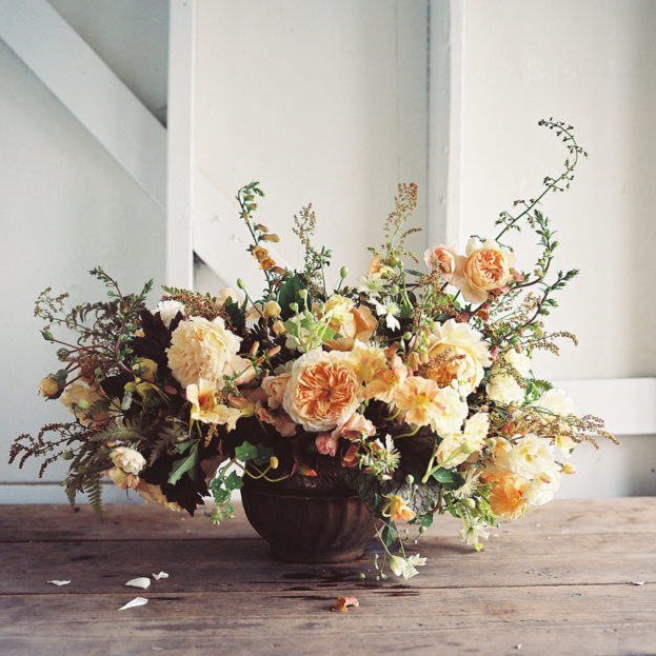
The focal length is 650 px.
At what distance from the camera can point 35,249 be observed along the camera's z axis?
1.50 metres

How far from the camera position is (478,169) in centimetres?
157

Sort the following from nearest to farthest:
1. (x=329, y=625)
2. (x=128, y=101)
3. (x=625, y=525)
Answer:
(x=329, y=625), (x=625, y=525), (x=128, y=101)

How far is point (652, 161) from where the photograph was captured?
1614mm

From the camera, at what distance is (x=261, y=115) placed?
1512mm

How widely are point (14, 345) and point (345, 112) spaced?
953mm

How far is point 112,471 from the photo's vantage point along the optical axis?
840 millimetres

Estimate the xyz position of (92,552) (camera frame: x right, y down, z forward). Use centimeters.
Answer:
(-38, 37, 105)

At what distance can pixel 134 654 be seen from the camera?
2.35 ft

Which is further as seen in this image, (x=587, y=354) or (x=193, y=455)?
(x=587, y=354)

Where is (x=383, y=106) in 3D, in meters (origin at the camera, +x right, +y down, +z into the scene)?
(0.13, -0.53, 1.54)

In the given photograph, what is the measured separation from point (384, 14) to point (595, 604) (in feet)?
4.33

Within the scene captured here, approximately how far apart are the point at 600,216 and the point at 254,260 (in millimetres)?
865

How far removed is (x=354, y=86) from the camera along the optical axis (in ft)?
5.04

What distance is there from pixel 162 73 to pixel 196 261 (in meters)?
0.45

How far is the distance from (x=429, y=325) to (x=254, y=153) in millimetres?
845

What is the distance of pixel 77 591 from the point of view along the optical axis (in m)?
0.89

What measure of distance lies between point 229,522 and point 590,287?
1.04 metres

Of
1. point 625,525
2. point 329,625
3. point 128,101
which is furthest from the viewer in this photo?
point 128,101

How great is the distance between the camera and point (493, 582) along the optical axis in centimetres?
93

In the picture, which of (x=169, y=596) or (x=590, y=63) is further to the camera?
(x=590, y=63)

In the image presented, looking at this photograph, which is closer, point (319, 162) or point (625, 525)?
point (625, 525)

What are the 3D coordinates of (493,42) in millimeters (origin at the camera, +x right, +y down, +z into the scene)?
(400, -691, 1565)
